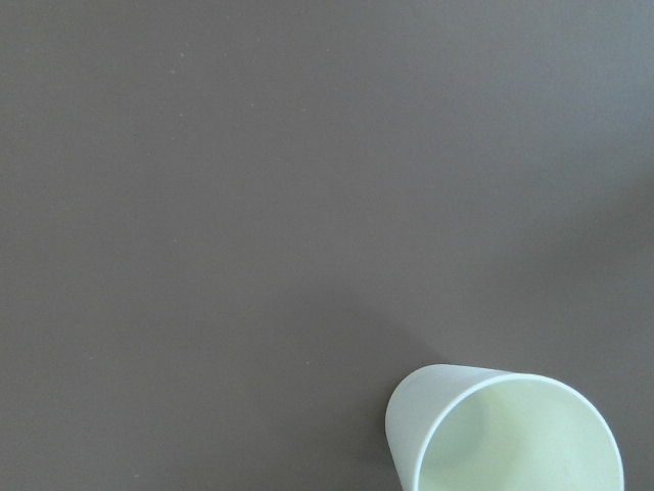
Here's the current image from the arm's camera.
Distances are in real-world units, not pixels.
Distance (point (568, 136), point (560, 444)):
17 cm
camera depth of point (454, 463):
25 cm
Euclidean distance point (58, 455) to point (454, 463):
20 cm
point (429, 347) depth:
25 cm
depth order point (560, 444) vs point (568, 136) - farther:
Point (568, 136)
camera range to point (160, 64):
25 cm
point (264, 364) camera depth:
24 cm
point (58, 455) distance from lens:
23 cm
